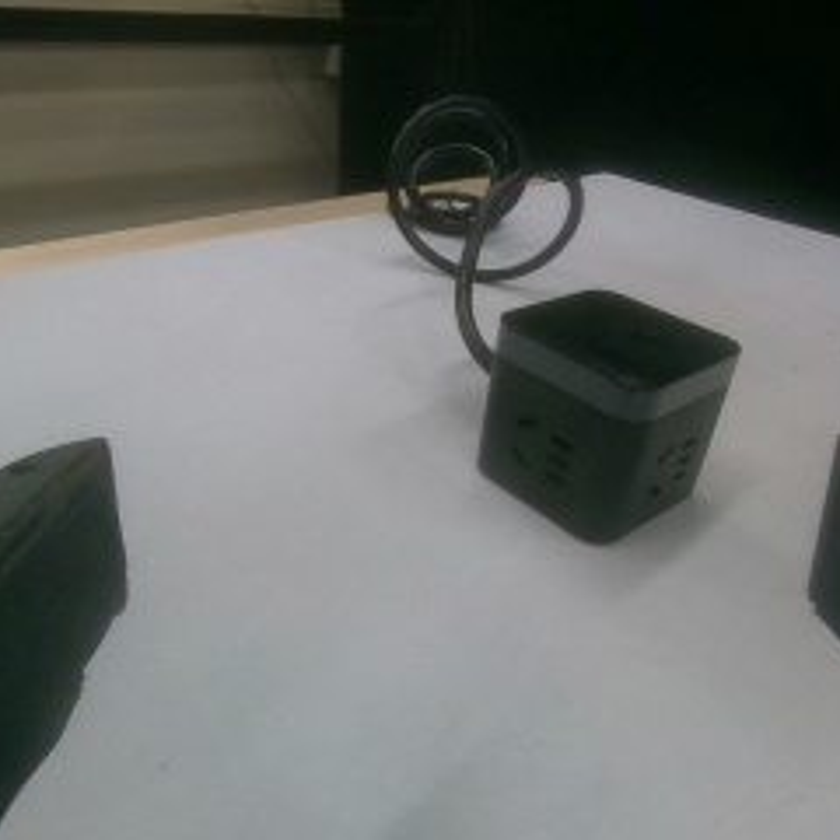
Prompt: If the image were mirrored left to right before planning, on which side, right or left, would the black cube power strip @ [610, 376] appear?
Response: left

Prompt: If you stood in front of the camera looking at it, would the black cube power strip be on your right?
Response: no

